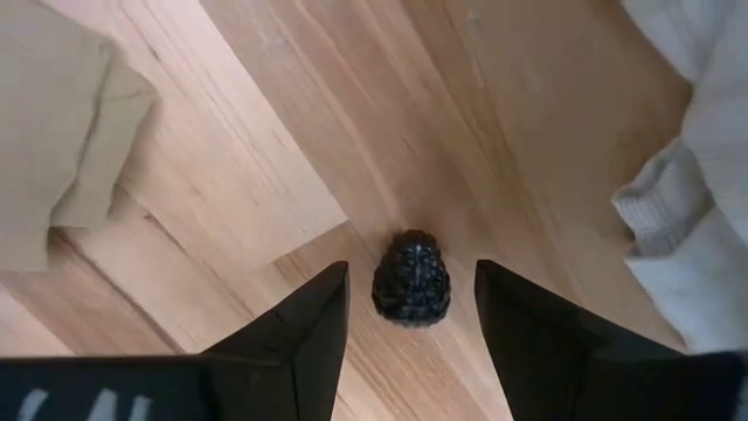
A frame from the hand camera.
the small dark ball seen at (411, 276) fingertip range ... 2 mm
